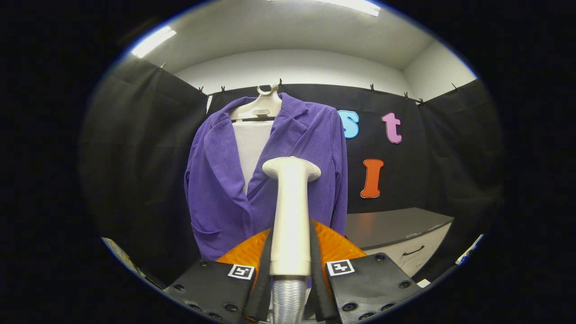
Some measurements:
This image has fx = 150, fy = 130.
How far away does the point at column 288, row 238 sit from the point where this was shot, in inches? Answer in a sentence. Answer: Relative to the camera, the point at column 288, row 238 sits at a depth of 3.8 in.
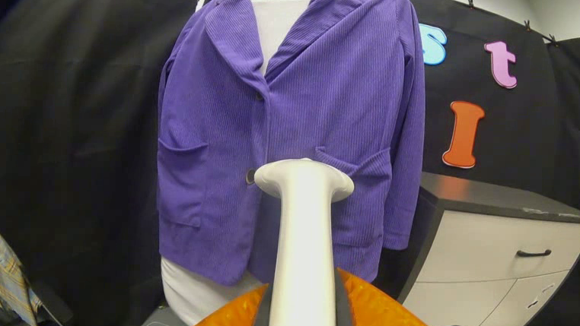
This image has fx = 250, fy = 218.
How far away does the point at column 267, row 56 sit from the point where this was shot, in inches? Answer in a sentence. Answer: Relative to the camera, the point at column 267, row 56 sits at a depth of 13.7 in.
